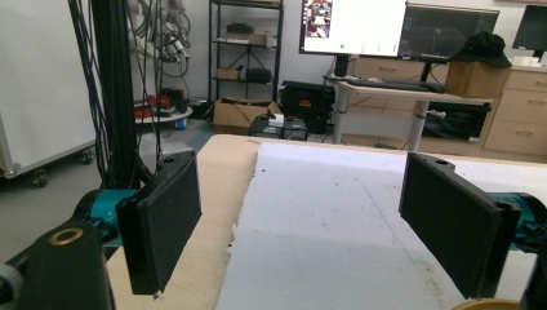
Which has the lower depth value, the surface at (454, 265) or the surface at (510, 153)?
surface at (454, 265)

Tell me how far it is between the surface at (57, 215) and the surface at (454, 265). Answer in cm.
181

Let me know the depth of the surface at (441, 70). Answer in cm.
214

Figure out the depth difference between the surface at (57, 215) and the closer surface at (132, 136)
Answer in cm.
24

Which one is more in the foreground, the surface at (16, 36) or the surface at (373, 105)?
surface at (16, 36)

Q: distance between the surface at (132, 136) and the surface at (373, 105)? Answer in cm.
224

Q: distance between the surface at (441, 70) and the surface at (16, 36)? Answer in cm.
270

